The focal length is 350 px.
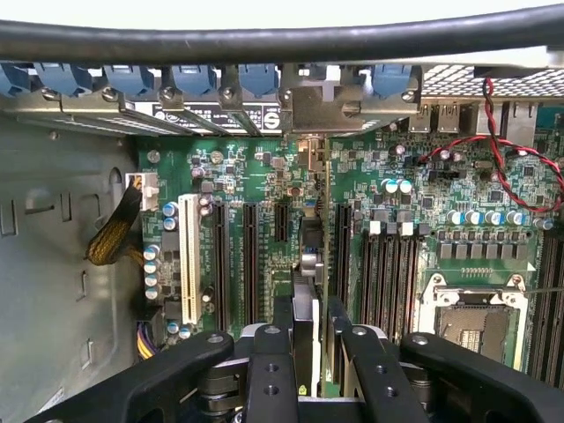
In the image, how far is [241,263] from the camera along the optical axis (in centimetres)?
23.8

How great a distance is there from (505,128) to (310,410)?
0.196 meters

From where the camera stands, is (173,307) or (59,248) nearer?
(59,248)

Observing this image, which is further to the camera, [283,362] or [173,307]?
[173,307]

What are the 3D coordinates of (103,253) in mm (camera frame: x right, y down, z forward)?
(-87, 18, 169)

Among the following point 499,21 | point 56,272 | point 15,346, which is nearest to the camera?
point 499,21

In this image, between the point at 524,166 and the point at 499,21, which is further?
the point at 524,166

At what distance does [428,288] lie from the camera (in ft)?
0.786

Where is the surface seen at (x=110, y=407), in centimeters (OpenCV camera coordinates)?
(-3.6, 4.1, 7.2)

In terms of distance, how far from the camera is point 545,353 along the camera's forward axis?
9.72 inches

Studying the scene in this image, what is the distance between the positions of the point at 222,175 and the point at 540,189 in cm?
21.4

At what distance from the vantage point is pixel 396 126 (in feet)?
0.700

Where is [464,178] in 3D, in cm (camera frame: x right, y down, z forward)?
(12.2, -2.5, 23.0)

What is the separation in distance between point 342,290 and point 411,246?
55mm

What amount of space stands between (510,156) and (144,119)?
0.220 meters

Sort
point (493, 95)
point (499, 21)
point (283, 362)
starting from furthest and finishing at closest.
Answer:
point (493, 95) → point (283, 362) → point (499, 21)

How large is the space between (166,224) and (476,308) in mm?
220

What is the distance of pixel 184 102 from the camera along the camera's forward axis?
0.121m

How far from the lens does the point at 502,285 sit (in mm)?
240

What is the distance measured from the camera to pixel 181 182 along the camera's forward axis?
0.231 m

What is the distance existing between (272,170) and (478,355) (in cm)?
16.3

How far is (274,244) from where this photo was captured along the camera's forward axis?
0.237 m

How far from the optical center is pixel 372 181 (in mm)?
231
